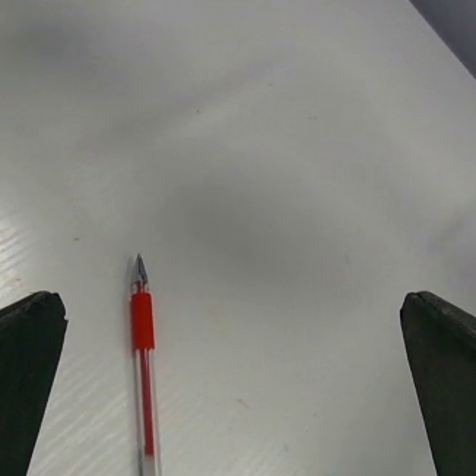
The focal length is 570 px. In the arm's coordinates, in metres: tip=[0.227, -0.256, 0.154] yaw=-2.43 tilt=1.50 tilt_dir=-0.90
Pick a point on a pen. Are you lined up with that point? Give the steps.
Pen: at (140, 298)
Going straight down, the gripper lands at: (79, 436)
Error right in the picture ~ 0.019 m
Error up in the picture ~ 0.071 m
Picture right, in the arm's axes = (cos(yaw), sin(yaw)) = (cos(-2.43), sin(-2.43)) = (-0.757, -0.653)
Picture up, in the arm's axes = (-sin(yaw), cos(yaw)) = (0.653, -0.757)
Move = error right * picture right + error up * picture up = 0.019 * (-0.757, -0.653) + 0.071 * (0.653, -0.757) = (0.032, -0.066) m
Target = tip + move = (0.227, -0.256) + (0.032, -0.066) = (0.259, -0.322) m
Distance to move = sqrt(0.032**2 + (-0.066)**2) = 0.073 m
Lined up (within 0.02 m)? 0.073 >= 0.02, so no
